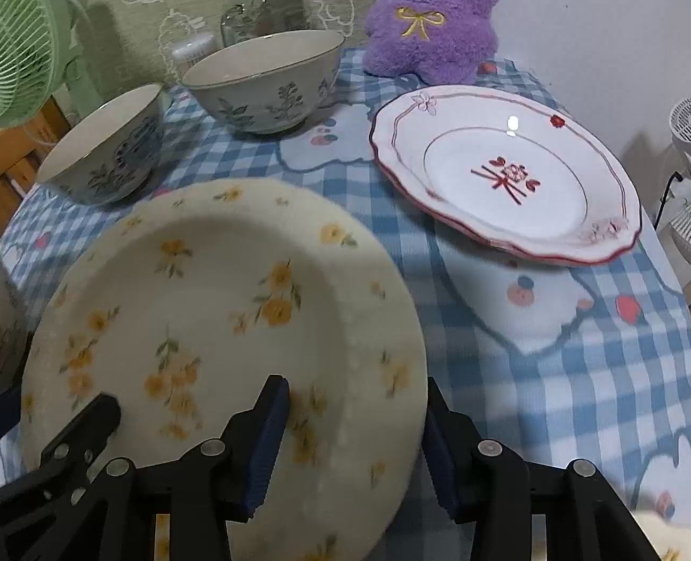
Prompt: What is the depth value of the point at (399,290), in inches? Reply in plain English.
Response: Looks like 4.7 inches.

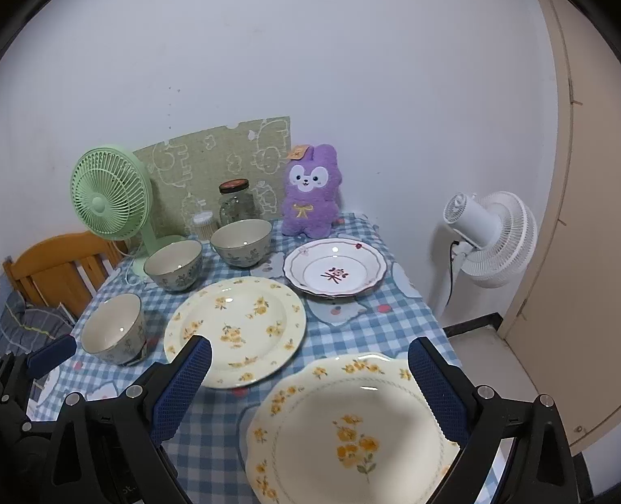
Prompt: What is the depth value of the point at (113,300), in inches? Reply in plain English.
Response: Looks like 12.4 inches.

